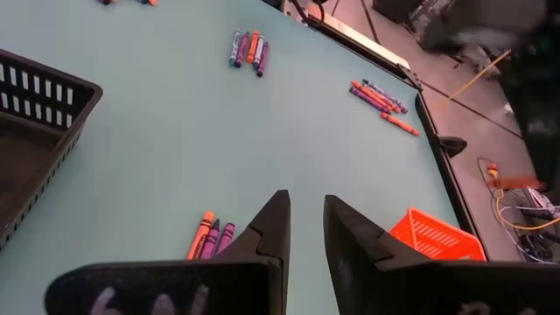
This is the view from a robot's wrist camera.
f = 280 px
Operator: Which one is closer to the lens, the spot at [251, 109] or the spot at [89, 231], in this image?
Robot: The spot at [89, 231].
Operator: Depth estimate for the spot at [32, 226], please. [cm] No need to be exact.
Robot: 19 cm.
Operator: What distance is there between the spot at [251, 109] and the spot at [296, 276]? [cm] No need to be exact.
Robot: 20 cm.
